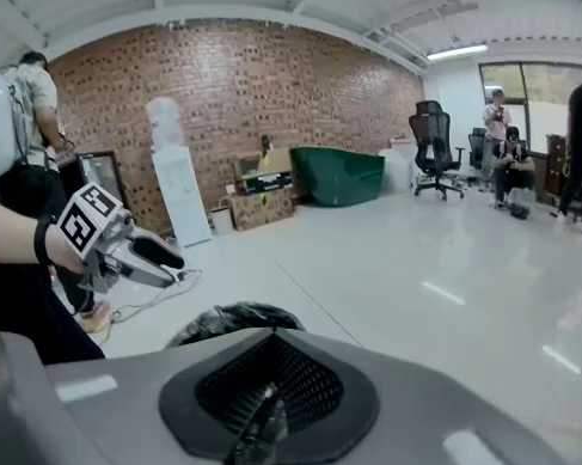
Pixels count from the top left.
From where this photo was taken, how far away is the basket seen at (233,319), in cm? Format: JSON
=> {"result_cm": 29}
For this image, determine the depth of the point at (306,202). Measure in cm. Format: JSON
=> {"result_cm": 242}
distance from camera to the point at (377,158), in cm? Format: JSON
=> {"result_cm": 194}
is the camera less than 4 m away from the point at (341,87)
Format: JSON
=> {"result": true}
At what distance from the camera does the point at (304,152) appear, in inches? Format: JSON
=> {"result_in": 68}
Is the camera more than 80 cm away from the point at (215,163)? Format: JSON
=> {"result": true}
